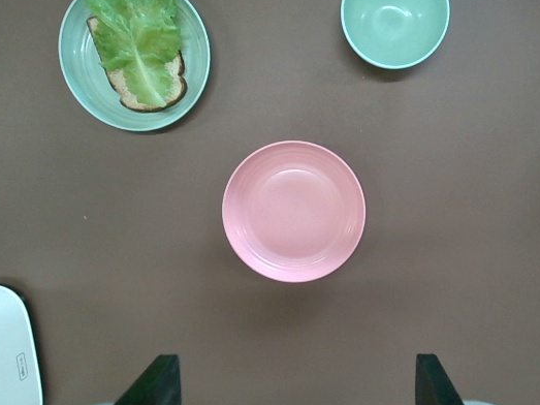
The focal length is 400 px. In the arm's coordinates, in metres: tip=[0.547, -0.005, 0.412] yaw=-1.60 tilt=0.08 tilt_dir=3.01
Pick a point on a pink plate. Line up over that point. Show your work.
Pink plate: pixel (293, 211)
Going straight down, the gripper lands at: (319, 207)
Offset right in the image ≈ -0.037 m
Offset up in the image ≈ -0.004 m
Image right, in the arm's axes = (cos(yaw), sin(yaw)) = (cos(-1.60), sin(-1.60)) = (-0.029, -1.000)
Image up, in the arm's axes = (-sin(yaw), cos(yaw)) = (1.000, -0.029)
Move = offset right * image right + offset up * image up = -0.037 * (-0.029, -1.000) + (-0.004) * (1.000, -0.029) = (-0.003, 0.037) m
Target = tip + move = (0.547, -0.005) + (-0.003, 0.037) = (0.544, 0.032) m
Length of the move = sqrt((-0.003)^2 + 0.037^2) = 0.037 m
Already lined up (within 0.02 m)? 0.037 >= 0.02, so no
